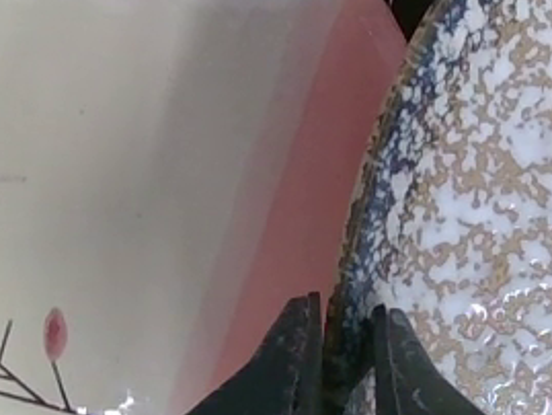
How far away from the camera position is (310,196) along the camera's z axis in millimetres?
235

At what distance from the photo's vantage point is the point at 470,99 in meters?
0.155

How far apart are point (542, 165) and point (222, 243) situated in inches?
3.85

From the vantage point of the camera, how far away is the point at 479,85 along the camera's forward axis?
155mm

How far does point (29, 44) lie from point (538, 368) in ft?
0.483

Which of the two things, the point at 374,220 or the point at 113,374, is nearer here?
the point at 374,220

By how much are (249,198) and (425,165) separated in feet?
0.287

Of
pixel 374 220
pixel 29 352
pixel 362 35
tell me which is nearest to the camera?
pixel 374 220

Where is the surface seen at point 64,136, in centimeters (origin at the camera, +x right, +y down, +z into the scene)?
(-5.4, -1.8, 21.5)

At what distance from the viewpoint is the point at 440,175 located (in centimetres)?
15.4

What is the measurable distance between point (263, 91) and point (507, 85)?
0.089 metres

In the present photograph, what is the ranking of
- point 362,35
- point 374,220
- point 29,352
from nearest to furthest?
1. point 374,220
2. point 29,352
3. point 362,35

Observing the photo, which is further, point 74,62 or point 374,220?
point 74,62

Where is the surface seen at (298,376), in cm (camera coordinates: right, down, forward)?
(0.3, 2.2, 10.6)

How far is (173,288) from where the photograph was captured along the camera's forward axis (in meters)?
0.225

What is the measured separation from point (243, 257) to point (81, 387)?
0.181ft

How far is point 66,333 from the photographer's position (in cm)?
21.6

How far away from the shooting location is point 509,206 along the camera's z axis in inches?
6.37

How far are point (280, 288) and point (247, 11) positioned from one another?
79mm

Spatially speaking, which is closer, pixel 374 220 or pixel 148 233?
pixel 374 220

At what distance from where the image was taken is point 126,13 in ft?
0.718

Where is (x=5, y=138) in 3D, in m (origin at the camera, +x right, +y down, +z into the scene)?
(-0.067, -0.017, 0.210)

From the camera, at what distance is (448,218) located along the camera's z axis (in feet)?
0.510
